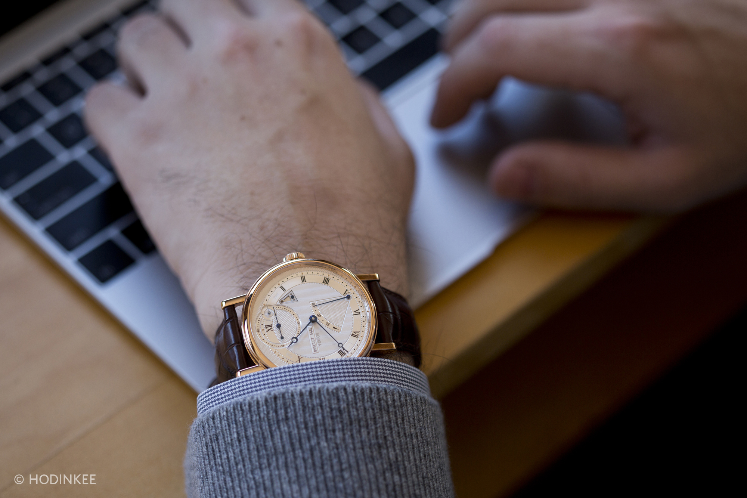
Question: how wide the wristwatch is? Answer in a sentence.
Answer: That'd be about 0.034 m.

Question: How wide is the rose gold watch case, so I know how far to open the claw? Answer in a sentence.
Answer: That'd be about 0.041 m.

